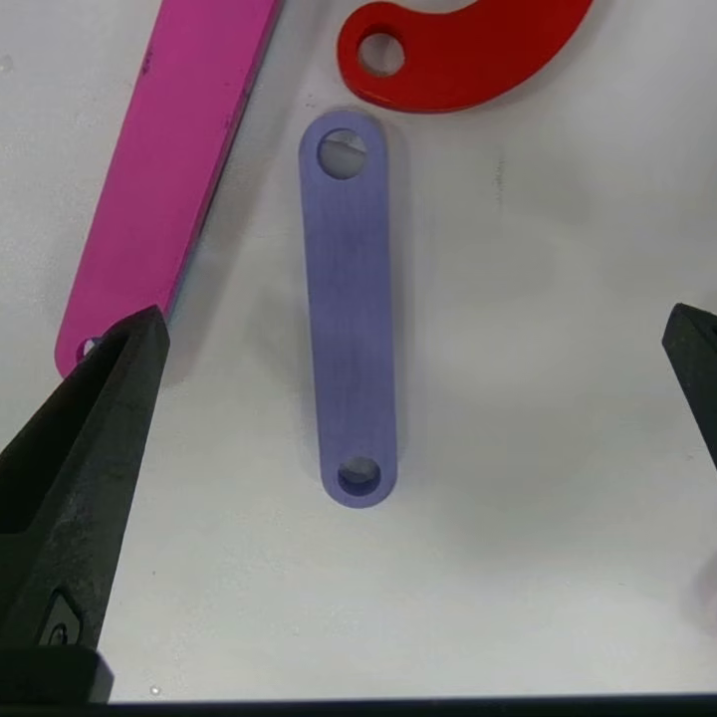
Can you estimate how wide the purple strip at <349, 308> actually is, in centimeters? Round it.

Roughly 2 centimeters.

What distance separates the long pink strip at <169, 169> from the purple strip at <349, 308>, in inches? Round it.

Around 2 inches, point to point.

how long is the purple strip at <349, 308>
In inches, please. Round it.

Estimated 4 inches.

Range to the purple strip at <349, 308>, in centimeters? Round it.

Approximately 14 centimeters.

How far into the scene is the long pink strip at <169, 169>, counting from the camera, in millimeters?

The long pink strip at <169, 169> sits about 129 millimeters away.

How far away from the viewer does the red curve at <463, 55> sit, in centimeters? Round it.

About 13 centimeters.

